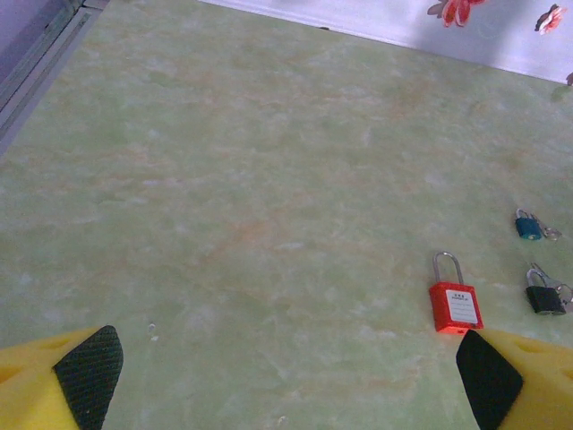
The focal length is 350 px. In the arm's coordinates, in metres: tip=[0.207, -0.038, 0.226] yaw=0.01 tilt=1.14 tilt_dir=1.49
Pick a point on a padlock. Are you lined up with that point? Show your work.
Padlock: at (454, 300)
Going straight down, the gripper lands at: (233, 412)
Error right in the image ~ 0.199 m
Error up in the image ~ 0.099 m
Image right, in the arm's axes = (cos(yaw), sin(yaw)) = (cos(0.01), sin(0.01)) = (1.000, 0.010)
Image up, in the arm's axes = (-sin(yaw), cos(yaw)) = (-0.010, 1.000)
Move = error right * image right + error up * image up = 0.199 * (1.000, 0.010) + 0.099 * (-0.010, 1.000) = (0.198, 0.101) m
Target = tip + move = (0.207, -0.038) + (0.198, 0.101) = (0.405, 0.063) m
Length of the move = sqrt(0.198**2 + 0.101**2) = 0.222 m
Lined up (within 0.02 m)? 0.222 >= 0.02, so no
